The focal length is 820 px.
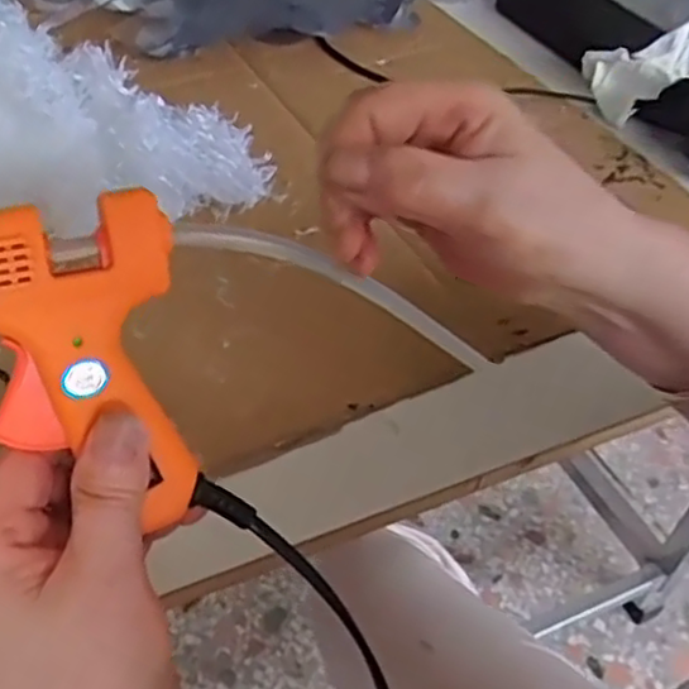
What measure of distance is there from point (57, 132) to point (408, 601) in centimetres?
38.5

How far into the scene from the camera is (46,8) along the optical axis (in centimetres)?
69.5

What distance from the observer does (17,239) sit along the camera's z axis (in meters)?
0.236

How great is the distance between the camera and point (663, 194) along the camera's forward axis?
544 millimetres

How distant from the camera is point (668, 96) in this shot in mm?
583

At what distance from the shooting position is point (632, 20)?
2.219ft

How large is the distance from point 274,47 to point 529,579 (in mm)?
872

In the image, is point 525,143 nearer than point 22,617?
No

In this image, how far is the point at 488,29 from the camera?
700 mm

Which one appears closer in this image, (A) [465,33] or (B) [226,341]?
(B) [226,341]

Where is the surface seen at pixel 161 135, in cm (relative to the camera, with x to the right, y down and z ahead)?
(-11.3, -12.9, 48.9)

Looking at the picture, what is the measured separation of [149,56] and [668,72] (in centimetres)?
38.8

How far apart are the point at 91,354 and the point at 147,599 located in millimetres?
76

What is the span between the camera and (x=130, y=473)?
0.251 meters

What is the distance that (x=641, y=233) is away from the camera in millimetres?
299

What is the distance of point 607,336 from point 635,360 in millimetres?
18

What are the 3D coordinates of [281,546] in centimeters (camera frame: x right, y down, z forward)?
(-2.3, 7.0, 29.4)

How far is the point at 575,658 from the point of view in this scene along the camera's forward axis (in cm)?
117.1

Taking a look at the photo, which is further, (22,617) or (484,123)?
(484,123)

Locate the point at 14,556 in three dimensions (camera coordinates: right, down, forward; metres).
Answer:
(-0.099, 0.063, 0.242)

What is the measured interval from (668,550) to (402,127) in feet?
3.236

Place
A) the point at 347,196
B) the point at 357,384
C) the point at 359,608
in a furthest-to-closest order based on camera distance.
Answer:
the point at 359,608 → the point at 357,384 → the point at 347,196

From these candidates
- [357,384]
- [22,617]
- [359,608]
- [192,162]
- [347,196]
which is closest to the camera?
[22,617]
